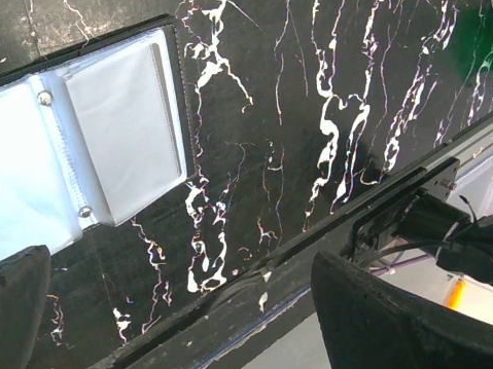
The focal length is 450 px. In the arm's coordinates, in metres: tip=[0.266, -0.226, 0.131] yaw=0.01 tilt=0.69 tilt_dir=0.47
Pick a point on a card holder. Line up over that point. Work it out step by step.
Card holder: at (37, 161)
Spot straight below the gripper: (54, 145)
Error right in the image ~ -0.009 m
Error up in the image ~ -0.007 m
Image right, in the arm's axes = (cos(yaw), sin(yaw)) = (cos(0.01), sin(0.01)) = (1.000, 0.010)
Image up, in the arm's axes = (-sin(yaw), cos(yaw)) = (-0.010, 1.000)
Move = error right * image right + error up * image up = -0.009 * (1.000, 0.010) + (-0.007) * (-0.010, 1.000) = (-0.009, -0.007) m
Goal = tip + move = (0.266, -0.226) + (-0.009, -0.007) = (0.257, -0.233) m
Distance to move = sqrt((-0.009)**2 + (-0.007)**2) = 0.011 m
Lined up already (within 0.02 m)? 0.011 < 0.02, so yes
